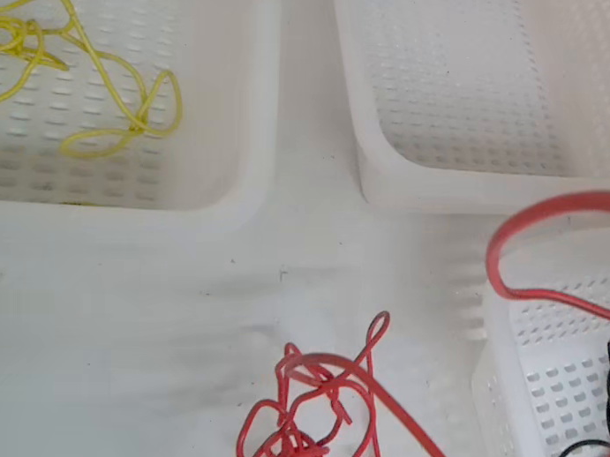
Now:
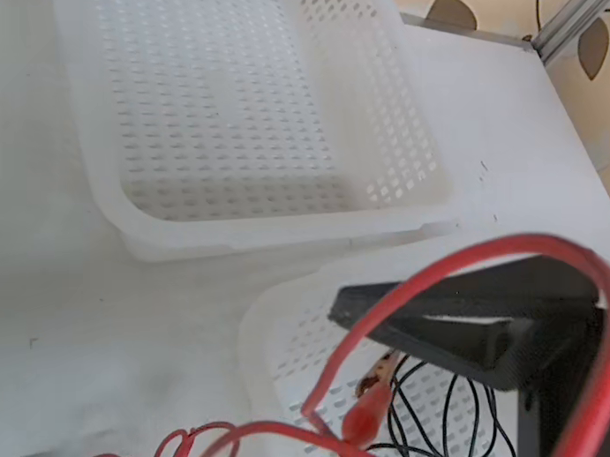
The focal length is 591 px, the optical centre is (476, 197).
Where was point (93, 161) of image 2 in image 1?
[356, 98]
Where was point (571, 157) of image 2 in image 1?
out of view
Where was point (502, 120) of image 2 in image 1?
out of view
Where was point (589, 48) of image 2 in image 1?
out of view
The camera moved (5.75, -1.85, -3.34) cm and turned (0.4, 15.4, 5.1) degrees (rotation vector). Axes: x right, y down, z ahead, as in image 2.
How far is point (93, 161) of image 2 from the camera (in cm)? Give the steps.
In image 1: (356, 98)
Lens distortion: small, but non-square pixels can throw off triangulation
Estimated depth ~ 30.8 cm
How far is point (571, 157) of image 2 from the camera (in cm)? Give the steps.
In image 1: out of view, so can't triangulate
Estimated depth ~ 81.6 cm
